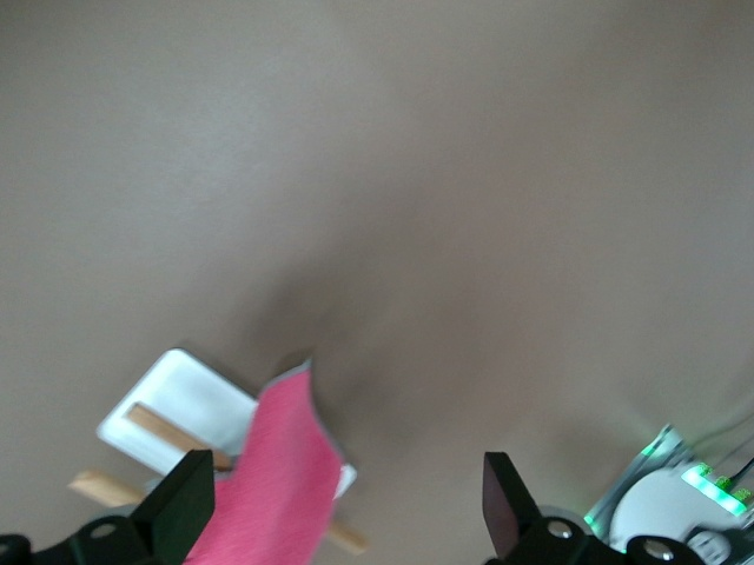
Q1. vertical offset, wrist-cam image, gripper line to the towel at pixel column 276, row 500
Round it.
A1. down: 12 cm

Q2. Measured only along the gripper's pointing direction, how far away from the fingertips is the towel? Round it.
A2. 18 cm

Q3. Operator check: the towel left or right of TCP?
A3. left

